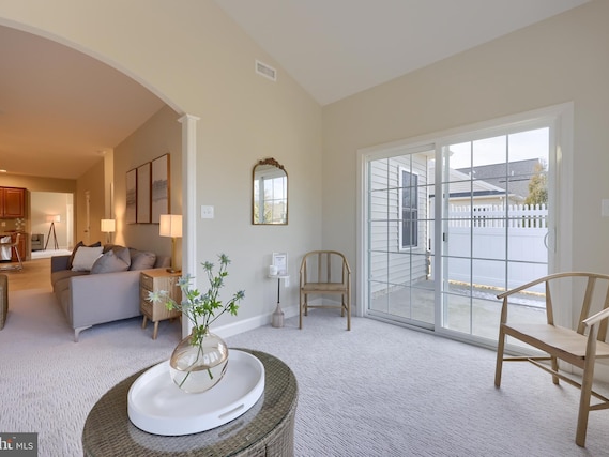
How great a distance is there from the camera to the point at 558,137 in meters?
2.37

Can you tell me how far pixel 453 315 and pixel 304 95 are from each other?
3.27m

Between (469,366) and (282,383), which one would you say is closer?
(282,383)

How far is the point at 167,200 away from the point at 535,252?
419cm

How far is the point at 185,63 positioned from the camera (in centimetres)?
280

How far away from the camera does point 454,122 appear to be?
2.92 meters

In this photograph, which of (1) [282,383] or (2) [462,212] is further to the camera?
(2) [462,212]

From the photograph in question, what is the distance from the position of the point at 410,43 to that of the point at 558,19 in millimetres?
1155

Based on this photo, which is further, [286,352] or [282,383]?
[286,352]

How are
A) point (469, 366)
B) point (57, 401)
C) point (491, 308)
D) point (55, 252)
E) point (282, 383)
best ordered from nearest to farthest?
1. point (282, 383)
2. point (57, 401)
3. point (469, 366)
4. point (491, 308)
5. point (55, 252)

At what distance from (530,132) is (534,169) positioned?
333mm

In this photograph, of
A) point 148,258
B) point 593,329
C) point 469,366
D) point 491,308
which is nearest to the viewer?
point 593,329

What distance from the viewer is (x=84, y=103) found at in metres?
4.14

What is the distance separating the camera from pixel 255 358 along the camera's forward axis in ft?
4.77

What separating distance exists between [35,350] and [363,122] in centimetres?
422

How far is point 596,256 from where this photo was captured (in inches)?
87.2

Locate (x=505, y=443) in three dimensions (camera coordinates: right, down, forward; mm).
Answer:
(1102, 1179, 1588)

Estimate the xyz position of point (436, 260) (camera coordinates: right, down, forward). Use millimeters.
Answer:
(1411, 346, 3113)

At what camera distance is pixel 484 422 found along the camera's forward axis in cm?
176

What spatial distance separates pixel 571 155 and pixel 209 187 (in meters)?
3.16

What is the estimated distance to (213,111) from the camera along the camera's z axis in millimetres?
3012

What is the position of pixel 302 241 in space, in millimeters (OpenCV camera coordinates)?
(-29, 176, 3945)

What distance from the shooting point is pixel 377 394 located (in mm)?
2049
